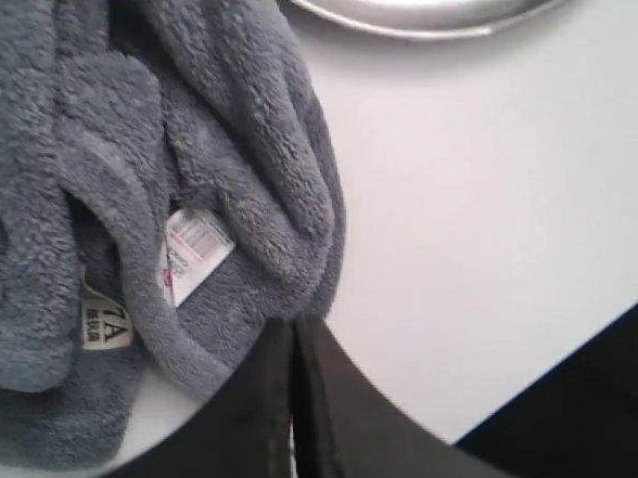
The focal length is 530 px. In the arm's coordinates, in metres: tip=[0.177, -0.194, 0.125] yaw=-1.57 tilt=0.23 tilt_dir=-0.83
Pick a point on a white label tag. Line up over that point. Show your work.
White label tag: pixel (191, 253)
Where the gripper would land: (246, 253)
Error right in the picture ≈ -0.024 m
Error up in the picture ≈ 0.001 m
Picture right, in the arm's axes = (cos(yaw), sin(yaw)) = (cos(-1.57), sin(-1.57)) = (0.001, -1.000)
Picture up, in the arm's axes = (-sin(yaw), cos(yaw)) = (1.000, 0.001)
Move = error right · picture right + error up · picture up = -0.024 · (0.001, -1.000) + 0.001 · (1.000, 0.001) = (0.001, 0.024) m
Goal = tip + move = (0.177, -0.194) + (0.001, 0.024) = (0.178, -0.170) m
Distance to move = √(0.001² + 0.024²) = 0.024 m
Lined up already (within 0.02 m)? 0.024 ≥ 0.02, so no
